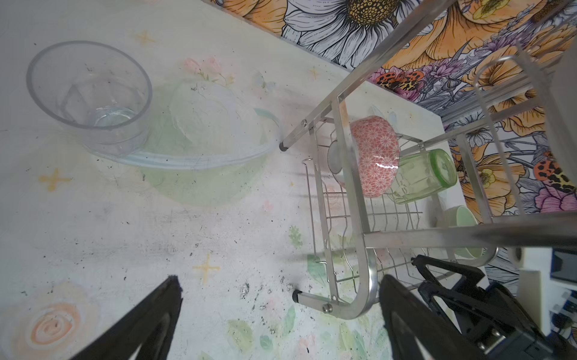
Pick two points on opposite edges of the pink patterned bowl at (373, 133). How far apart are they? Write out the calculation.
Real size: about 10.1 cm
Opposite edges: (371, 116), (385, 192)
Size in pixels = sqrt((385 - 371)^2 + (192 - 116)^2) = 77 px
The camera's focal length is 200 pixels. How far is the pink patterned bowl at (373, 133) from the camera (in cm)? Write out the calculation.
Depth = focal length * real size / size in pixels = 200 * 10.1 / 77 = 26.2 cm
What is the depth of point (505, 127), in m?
0.643
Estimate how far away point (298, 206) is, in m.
0.349
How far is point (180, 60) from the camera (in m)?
0.321
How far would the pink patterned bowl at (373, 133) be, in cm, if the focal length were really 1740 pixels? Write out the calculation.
Depth = focal length * real size / size in pixels = 1740 * 10.1 / 77 = 228.2 cm
